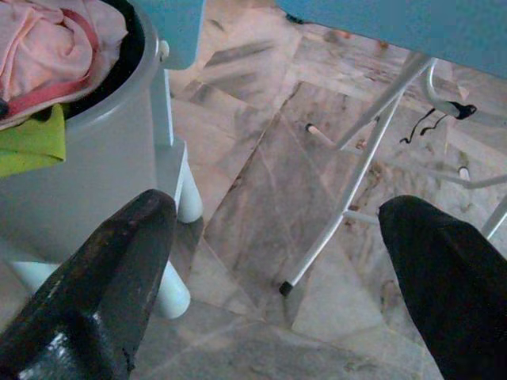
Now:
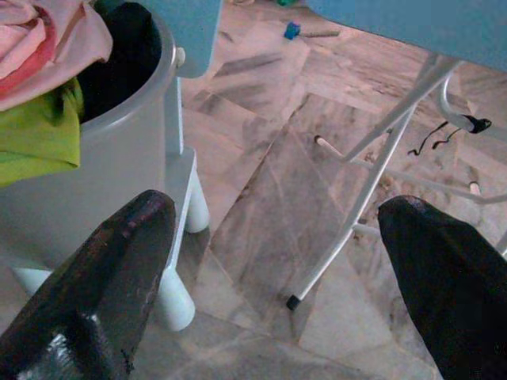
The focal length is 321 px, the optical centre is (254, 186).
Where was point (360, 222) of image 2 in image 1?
[351, 208]
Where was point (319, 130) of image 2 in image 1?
[311, 118]
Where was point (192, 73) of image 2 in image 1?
[178, 65]
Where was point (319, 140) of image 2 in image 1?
[311, 128]
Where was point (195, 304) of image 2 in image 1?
[190, 292]
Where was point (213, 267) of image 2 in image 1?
[207, 256]
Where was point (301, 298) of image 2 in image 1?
[293, 283]
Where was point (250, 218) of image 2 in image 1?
[243, 208]
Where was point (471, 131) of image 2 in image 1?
[457, 117]
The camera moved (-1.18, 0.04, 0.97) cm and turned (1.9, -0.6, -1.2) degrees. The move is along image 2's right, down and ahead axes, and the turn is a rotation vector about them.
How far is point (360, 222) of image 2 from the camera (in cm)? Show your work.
In image 1: (351, 208)
Lens distortion: small
Corrected for the turn = (351, 208) rotated by (-1.9, 0.6, 1.2) degrees = (354, 221)
Shift in x = 354 - 360 = -6 px, too small to triangulate
Depth ≈ 91.1 cm
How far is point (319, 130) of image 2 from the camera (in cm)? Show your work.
In image 1: (311, 118)
Lens distortion: small
Corrected for the turn = (311, 118) rotated by (-1.9, 0.6, 1.2) degrees = (315, 130)
Shift in x = 315 - 319 = -4 px, too small to triangulate
Depth ≈ 110.3 cm
